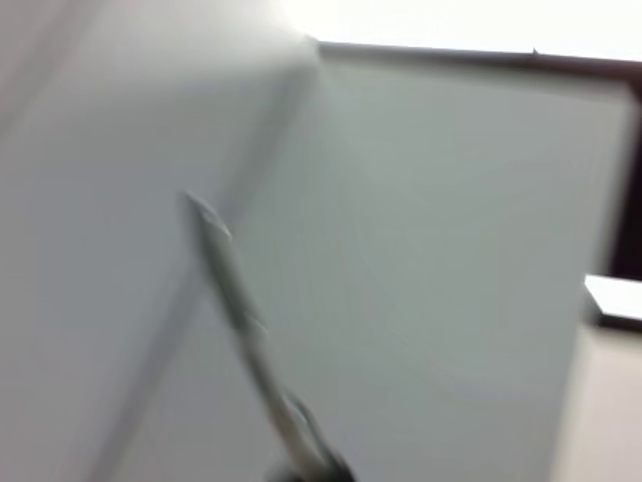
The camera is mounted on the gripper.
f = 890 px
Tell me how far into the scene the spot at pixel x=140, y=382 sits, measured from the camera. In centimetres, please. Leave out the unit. 82.4
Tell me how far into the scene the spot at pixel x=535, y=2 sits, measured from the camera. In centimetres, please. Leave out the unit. 119.8
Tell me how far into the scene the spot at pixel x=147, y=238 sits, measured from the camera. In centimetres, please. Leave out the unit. 77.5
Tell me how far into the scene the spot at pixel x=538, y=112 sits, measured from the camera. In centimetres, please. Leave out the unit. 108.4
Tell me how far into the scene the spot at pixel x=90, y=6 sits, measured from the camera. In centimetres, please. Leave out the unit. 61.8
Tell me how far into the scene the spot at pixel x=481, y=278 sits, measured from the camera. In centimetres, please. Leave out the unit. 95.0
